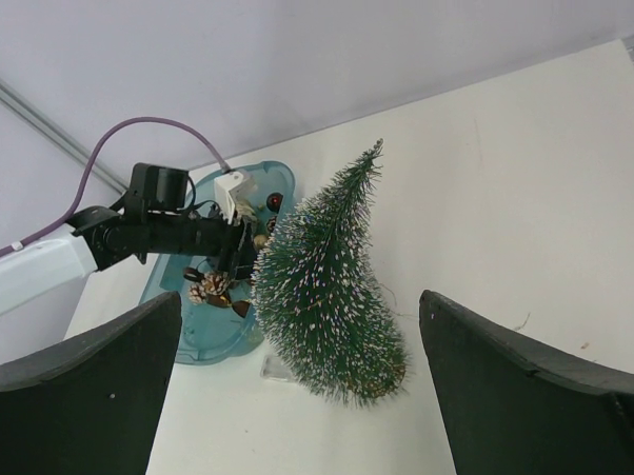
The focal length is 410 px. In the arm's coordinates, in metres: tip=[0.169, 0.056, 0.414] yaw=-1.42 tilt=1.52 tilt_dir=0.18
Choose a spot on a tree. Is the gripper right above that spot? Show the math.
Tree: at (329, 323)
Where the gripper would land: (477, 465)
Gap right in the picture ~ -0.038 m
Gap up in the picture ~ 0.048 m
Picture right, in the arm's axes = (cos(yaw), sin(yaw)) = (cos(-1.42), sin(-1.42)) = (0.150, -0.989)
Picture up, in the arm's axes = (-sin(yaw), cos(yaw)) = (0.989, 0.150)
Move = gap right * picture right + gap up * picture up = -0.038 * (0.150, -0.989) + 0.048 * (0.989, 0.150) = (0.042, 0.045) m
Target = tip + move = (0.169, 0.056) + (0.042, 0.045) = (0.211, 0.101) m
Length of the move = sqrt(0.042**2 + 0.045**2) = 0.062 m
Lined up (within 0.02 m)? 0.062 >= 0.02, so no
